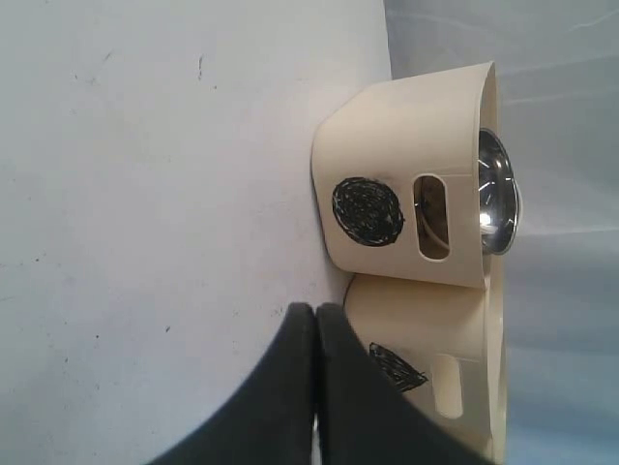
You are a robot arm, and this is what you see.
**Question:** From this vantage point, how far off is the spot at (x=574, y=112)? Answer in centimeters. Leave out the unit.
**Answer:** 67.3

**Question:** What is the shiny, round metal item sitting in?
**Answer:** a cream-coloured bin

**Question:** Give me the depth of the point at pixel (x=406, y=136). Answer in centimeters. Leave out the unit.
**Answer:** 37.6

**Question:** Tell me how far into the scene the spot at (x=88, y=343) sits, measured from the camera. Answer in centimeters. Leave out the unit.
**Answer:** 21.1

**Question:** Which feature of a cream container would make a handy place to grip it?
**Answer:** the rounded slot in its side

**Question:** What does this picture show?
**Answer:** Two cream plastic bins with dark patches and rounded slots stand at the right beside a plain pale surface, one holding a shiny metal bowl-like item, with a dark gripper at the bottom edge.

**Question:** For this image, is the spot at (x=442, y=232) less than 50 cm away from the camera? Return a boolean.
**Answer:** True

